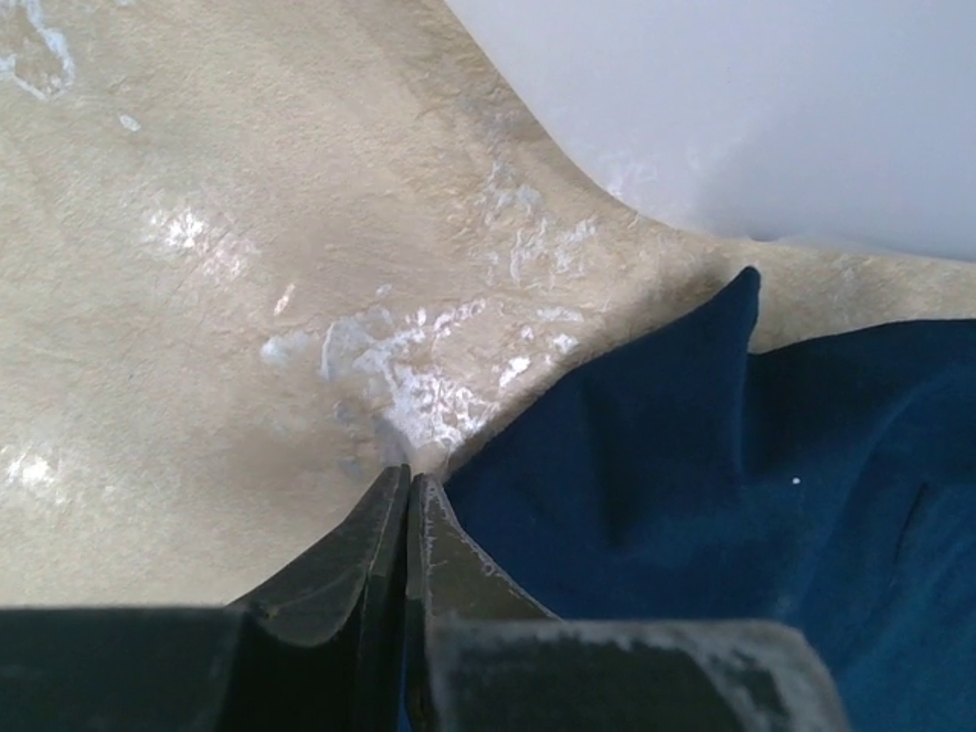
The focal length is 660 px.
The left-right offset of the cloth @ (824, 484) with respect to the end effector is 9.7 centimeters to the right.
